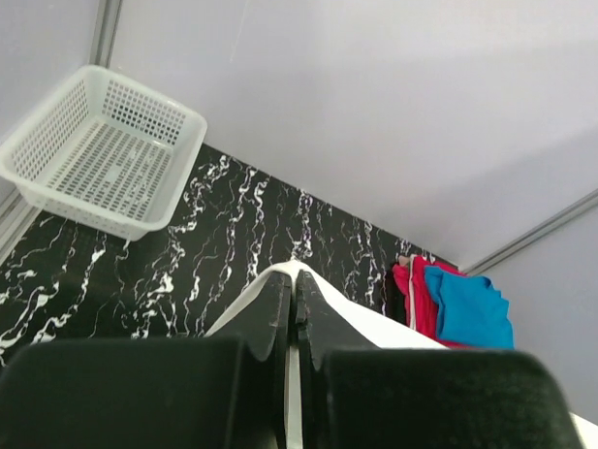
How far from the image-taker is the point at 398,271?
1.021 metres

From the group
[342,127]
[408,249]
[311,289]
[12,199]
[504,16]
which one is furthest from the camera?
[408,249]

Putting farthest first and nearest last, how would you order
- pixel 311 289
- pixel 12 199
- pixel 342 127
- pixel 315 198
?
pixel 315 198, pixel 342 127, pixel 12 199, pixel 311 289

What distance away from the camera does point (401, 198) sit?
1.044m

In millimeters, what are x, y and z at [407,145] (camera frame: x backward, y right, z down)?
(-912, 262, -190)

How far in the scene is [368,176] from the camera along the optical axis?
99.2 cm

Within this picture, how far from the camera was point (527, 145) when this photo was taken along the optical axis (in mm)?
886

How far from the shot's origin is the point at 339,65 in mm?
777

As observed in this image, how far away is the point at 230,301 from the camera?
73.0cm

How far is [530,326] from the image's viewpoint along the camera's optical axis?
1.006 metres

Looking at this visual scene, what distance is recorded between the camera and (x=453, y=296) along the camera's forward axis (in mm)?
900

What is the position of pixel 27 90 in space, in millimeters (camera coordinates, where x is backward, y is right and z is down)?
(-580, -417, -206)

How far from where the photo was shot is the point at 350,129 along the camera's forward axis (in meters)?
0.889

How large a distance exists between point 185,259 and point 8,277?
276mm

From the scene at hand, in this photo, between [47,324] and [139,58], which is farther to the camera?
[139,58]

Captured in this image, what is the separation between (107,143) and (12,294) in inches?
14.39

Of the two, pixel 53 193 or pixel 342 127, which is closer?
pixel 53 193

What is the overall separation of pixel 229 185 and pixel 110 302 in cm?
39.5

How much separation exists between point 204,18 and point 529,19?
23.92 inches

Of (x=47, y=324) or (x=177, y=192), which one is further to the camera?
(x=177, y=192)

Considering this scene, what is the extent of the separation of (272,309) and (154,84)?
2.856 feet

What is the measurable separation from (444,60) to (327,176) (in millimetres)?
386

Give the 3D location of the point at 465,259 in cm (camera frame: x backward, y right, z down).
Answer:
(-122.3, 54.4, 11.4)
